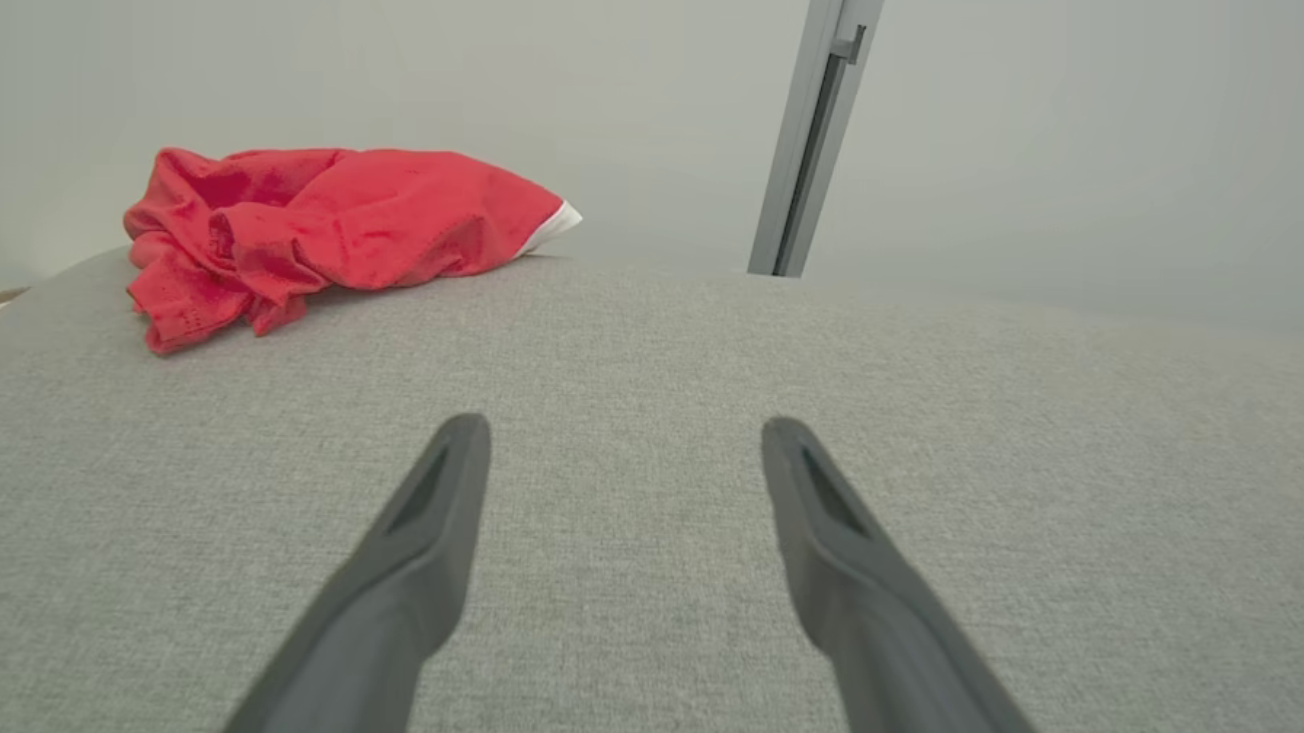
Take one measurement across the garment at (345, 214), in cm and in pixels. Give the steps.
Actual size ≈ 22.4 cm
Endpoints: (129, 258), (524, 179)
Size in pixels = √((524 − 129)² + (258 − 179)²) = 403 px
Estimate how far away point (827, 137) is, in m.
0.73
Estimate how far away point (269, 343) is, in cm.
33.6
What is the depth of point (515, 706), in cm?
19.8
